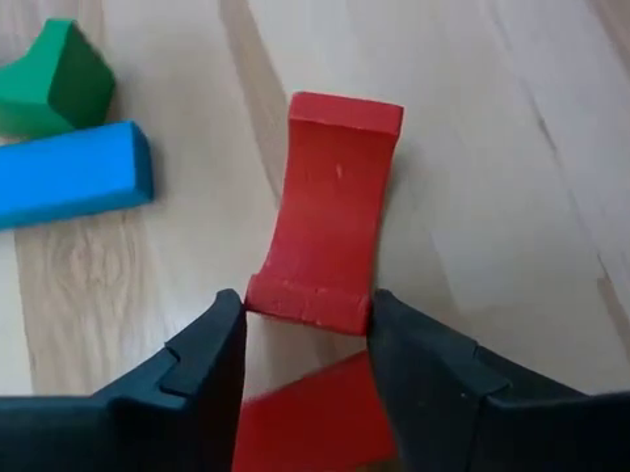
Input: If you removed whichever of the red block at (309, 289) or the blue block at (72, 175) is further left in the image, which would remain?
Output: The red block.
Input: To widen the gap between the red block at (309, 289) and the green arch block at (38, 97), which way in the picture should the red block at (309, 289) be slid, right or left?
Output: Right.
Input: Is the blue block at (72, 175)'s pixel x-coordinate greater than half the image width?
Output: No.
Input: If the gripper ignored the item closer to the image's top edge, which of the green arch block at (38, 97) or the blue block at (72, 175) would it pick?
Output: The blue block.
